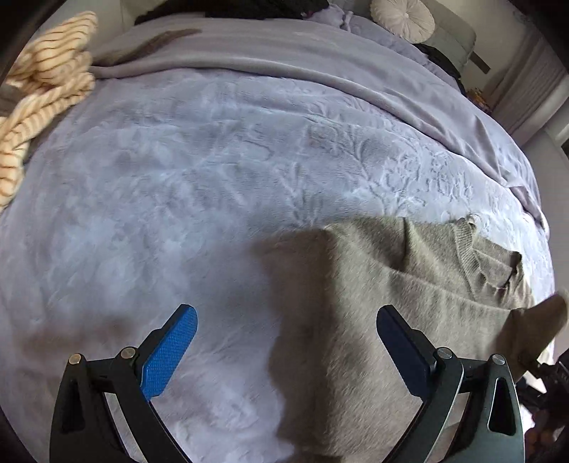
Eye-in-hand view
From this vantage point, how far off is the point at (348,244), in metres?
0.151m.
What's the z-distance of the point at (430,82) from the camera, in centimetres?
32.3cm.
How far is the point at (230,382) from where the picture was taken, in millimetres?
121mm.
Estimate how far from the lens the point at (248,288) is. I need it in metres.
0.145m.
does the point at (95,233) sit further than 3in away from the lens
Yes.
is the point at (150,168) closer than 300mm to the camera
Yes.
